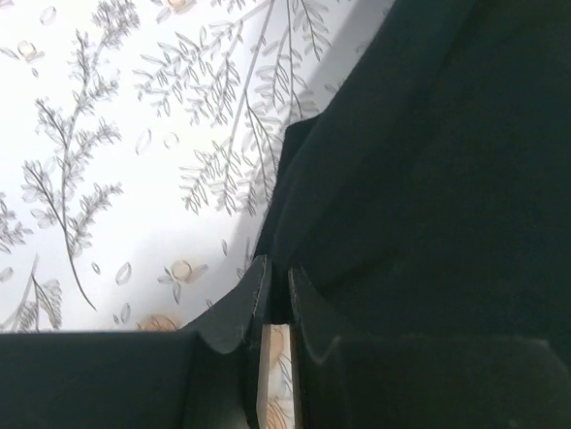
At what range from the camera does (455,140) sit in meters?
0.177

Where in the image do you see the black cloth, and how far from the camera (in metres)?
(444, 159), 0.176 metres

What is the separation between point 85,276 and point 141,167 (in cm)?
5.0

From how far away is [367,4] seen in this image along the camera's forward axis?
180mm

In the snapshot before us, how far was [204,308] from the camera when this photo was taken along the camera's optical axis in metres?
0.161

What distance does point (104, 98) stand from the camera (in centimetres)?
15.7

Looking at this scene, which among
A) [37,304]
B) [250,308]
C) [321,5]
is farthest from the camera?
[321,5]

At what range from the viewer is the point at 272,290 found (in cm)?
14.3

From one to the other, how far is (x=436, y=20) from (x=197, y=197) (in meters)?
0.132

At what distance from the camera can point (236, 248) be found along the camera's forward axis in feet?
0.540

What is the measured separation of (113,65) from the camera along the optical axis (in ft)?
0.518

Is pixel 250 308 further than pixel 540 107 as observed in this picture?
No

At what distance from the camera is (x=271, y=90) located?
0.558 feet

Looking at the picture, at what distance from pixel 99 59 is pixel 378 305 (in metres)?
0.158

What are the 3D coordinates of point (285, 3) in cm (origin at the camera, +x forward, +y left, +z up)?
(17.3, 0.0, 9.5)

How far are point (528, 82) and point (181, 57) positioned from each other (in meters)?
0.164

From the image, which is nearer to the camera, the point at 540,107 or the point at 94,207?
the point at 94,207

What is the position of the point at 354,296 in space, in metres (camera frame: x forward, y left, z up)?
(0.165, -0.030, -0.036)
